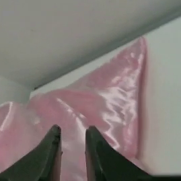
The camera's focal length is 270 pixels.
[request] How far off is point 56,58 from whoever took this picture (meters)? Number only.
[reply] 1.019
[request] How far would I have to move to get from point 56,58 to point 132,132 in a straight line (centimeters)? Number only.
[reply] 50.5
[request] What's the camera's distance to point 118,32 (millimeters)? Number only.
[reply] 852
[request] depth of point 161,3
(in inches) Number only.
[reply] 28.8
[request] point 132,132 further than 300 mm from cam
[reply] yes
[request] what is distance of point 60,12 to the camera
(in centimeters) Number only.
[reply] 78.2
